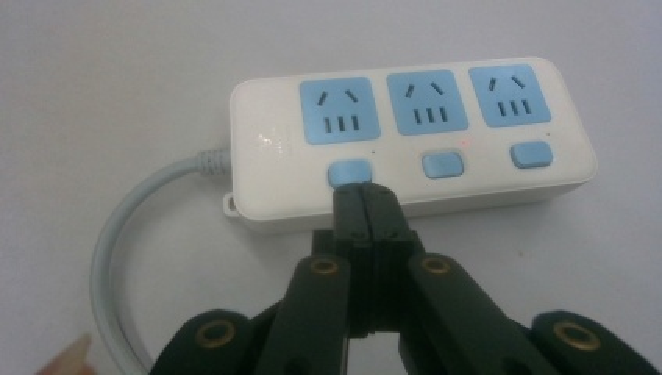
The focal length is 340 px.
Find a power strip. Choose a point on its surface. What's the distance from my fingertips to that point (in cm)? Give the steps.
Where the fingertips would meet: pixel (357, 207), depth ≈ 11.2 cm
Power strip: pixel (461, 133), depth ≈ 15.6 cm
Ahead = object depth - fingertip depth = 15.6 - 11.2 = 4.4 cm
Right of the fingertips ≈ 5.1 cm
Down from the fingertips ≈ -3.1 cm
Distance = sqrt(ahead^2 + right^2 + down^2) = sqrt(4.4^2 + 5.1^2 + (-3.1)^2) = 7.4 cm
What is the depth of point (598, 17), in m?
0.223
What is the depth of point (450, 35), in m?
0.212
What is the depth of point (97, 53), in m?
0.195
